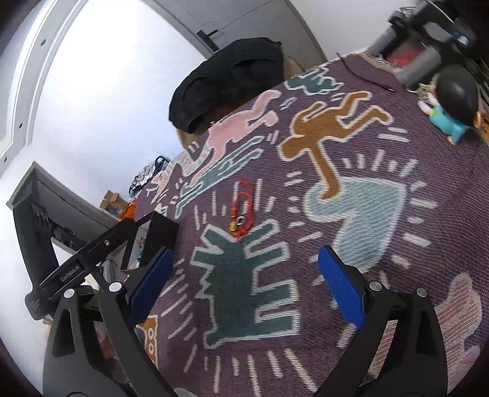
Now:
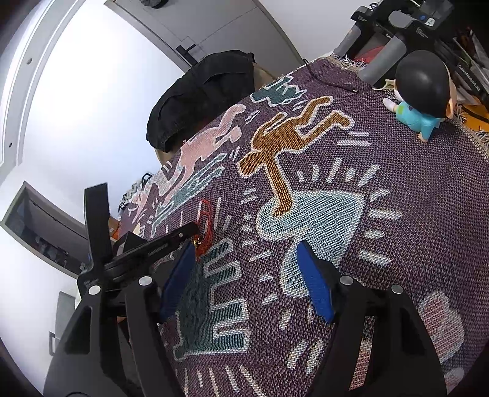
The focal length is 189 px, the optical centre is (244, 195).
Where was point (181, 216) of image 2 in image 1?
[213, 196]
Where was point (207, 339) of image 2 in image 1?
[248, 323]
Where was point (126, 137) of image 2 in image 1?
[141, 119]
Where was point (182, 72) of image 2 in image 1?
[205, 57]
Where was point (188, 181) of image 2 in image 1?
[220, 162]
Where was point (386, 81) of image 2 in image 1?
[419, 85]
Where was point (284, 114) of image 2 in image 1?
[323, 104]
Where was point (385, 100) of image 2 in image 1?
[420, 102]
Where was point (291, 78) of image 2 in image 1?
[326, 70]
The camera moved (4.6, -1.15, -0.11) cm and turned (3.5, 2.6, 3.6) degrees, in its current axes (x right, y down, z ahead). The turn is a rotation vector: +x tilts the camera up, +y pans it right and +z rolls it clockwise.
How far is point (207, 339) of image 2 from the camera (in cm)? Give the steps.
Match in image 1: (248, 323)
Lens distortion: too large to triangulate
Depth by eye ~ 15.8 cm
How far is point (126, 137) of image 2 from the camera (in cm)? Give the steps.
Match in image 1: (141, 119)
Lens distortion: too large to triangulate
Depth by eye ~ 154.8 cm
